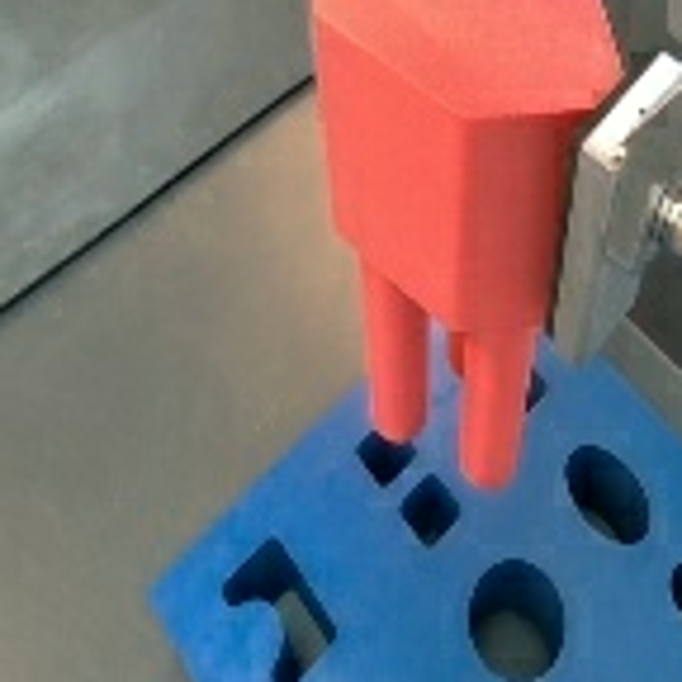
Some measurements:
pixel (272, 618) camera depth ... 333 millimetres
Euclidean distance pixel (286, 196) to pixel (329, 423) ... 179 millimetres
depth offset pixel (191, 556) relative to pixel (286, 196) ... -165 millimetres
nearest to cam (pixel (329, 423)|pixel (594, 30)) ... Pixel (594, 30)
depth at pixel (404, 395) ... 181 millimetres
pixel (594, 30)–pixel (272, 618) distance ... 264 millimetres
